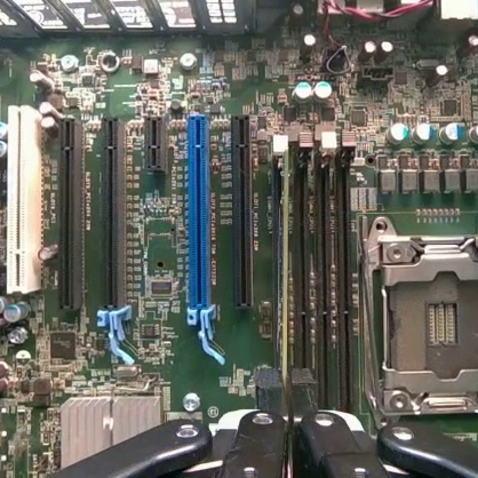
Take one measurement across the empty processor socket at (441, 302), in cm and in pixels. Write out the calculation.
True size ≈ 8.5 cm
Opposite edges: (434, 235), (455, 412)
Size in pixels = √((455 − 434)² + (412 − 235)²) = 178 px
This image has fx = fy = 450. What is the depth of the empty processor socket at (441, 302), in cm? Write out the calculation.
Depth = focal length × true size ÷ size in pixels = 450 × 8.5 ÷ 178 = 21.5 cm
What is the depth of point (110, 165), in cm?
21.2
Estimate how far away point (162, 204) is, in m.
0.219
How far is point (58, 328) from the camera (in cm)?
21.6
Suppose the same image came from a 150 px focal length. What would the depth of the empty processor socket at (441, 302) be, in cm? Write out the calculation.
Depth = focal length × true size ÷ size in pixels = 150 × 8.5 ÷ 178 = 7.2 cm
